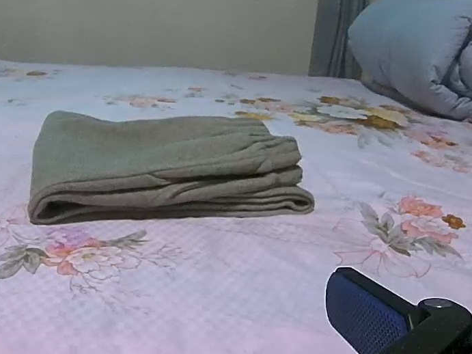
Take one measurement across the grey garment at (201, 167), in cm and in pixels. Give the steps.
Actual size ≈ 30.3 cm
Edges: (32, 167), (300, 167)
Size in pixels = 300 - 32 = 268 px
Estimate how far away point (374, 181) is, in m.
0.654
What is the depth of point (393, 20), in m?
1.314
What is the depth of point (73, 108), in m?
0.941
